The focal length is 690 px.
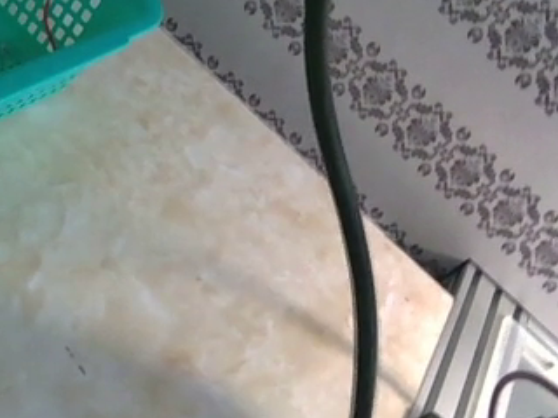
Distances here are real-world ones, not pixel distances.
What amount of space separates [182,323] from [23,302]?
0.358 ft

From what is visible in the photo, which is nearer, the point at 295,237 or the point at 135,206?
the point at 135,206

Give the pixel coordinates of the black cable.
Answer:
(356, 272)

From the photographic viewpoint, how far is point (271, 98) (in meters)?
0.73

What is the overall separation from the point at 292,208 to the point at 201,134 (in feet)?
0.34

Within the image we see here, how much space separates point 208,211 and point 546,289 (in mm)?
374

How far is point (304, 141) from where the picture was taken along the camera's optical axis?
2.441 ft

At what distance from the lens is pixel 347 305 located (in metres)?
0.59

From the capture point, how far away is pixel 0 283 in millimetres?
427

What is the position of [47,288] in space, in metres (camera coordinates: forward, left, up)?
(0.442, 0.149, -0.051)

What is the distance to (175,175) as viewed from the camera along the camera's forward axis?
1.853 ft

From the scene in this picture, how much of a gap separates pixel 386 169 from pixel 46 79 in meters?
0.40

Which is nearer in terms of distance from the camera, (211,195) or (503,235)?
(211,195)

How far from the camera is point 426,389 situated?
0.58 m

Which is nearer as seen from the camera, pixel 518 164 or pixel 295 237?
pixel 295 237

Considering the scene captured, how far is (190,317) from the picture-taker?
49.0cm

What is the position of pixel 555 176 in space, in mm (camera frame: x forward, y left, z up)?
(642, -260, 30)

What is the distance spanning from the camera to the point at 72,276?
457 mm
